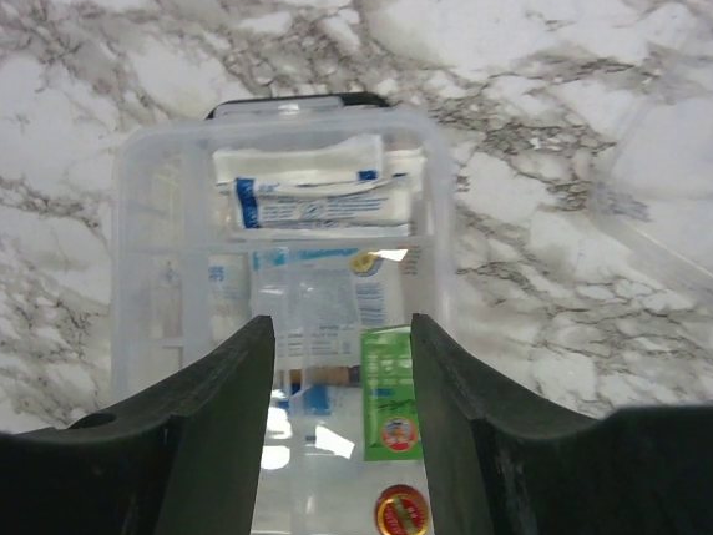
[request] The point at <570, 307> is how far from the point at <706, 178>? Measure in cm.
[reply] Estimated: 12.5 centimetres.
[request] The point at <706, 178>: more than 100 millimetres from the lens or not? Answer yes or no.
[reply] Yes.
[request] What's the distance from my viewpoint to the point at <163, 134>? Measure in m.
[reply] Roughly 0.234 metres.
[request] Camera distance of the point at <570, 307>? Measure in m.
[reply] It's roughly 0.328 metres from the lens.
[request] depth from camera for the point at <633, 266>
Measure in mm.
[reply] It's about 325 millimetres away.
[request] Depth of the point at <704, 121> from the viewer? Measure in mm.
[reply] The camera is 324 millimetres from the point at <704, 121>.
